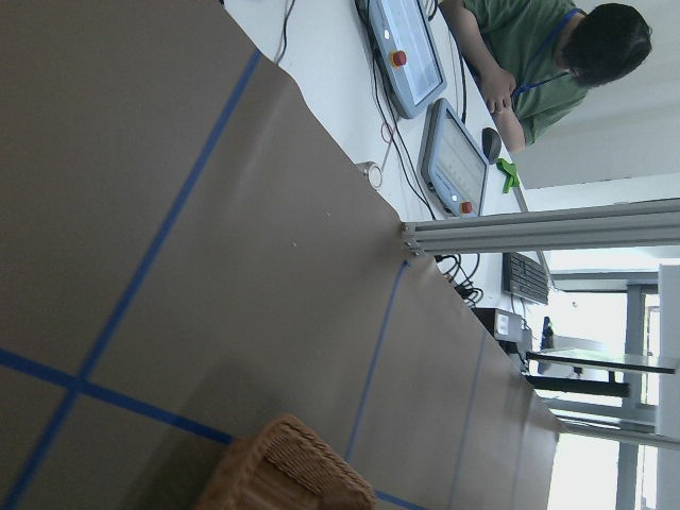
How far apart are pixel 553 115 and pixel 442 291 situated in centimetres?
119.8

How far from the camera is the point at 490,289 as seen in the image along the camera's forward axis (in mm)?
1414

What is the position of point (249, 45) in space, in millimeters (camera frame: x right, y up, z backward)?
(-101, 235, -546)

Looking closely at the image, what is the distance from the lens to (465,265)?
126.1 cm

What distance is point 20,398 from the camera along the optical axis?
355 mm

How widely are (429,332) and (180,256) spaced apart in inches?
21.06

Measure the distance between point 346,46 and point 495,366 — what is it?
0.77 m

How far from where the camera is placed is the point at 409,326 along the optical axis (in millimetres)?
823

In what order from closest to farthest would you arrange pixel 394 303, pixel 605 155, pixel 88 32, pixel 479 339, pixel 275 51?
1. pixel 88 32
2. pixel 275 51
3. pixel 394 303
4. pixel 479 339
5. pixel 605 155

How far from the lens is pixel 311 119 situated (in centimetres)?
62.8

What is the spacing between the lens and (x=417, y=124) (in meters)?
1.08

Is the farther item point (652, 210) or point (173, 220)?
point (652, 210)

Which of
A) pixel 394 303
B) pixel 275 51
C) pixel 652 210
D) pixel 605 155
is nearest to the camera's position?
pixel 652 210

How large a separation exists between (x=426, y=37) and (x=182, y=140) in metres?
0.78

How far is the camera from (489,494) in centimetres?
110.3

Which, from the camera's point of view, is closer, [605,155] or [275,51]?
[275,51]

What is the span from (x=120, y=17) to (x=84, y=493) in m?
0.40

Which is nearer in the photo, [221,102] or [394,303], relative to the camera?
[221,102]

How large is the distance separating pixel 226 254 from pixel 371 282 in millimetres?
276

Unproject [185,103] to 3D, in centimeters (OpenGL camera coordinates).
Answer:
(-14.9, 14.8, -47.4)

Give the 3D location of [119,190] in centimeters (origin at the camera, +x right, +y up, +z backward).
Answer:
(-18.7, 5.6, -41.9)

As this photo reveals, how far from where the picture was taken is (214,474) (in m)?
0.48

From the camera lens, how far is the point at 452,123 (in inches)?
46.48
